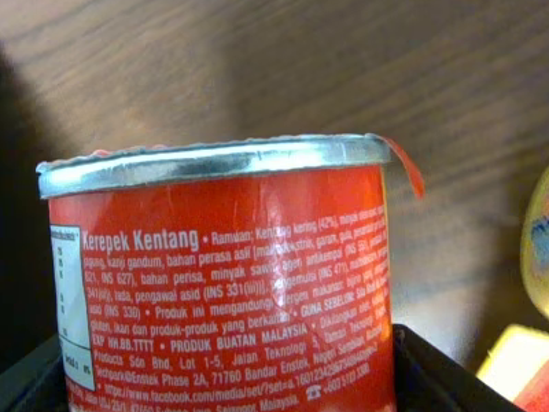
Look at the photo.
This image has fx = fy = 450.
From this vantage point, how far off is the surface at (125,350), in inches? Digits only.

2.5

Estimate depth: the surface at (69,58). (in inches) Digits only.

7.6

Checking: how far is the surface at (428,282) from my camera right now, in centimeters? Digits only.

17.2

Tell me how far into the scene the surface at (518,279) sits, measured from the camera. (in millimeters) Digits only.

167

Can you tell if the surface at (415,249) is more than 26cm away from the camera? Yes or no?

No

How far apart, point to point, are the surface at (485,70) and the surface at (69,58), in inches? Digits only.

6.7

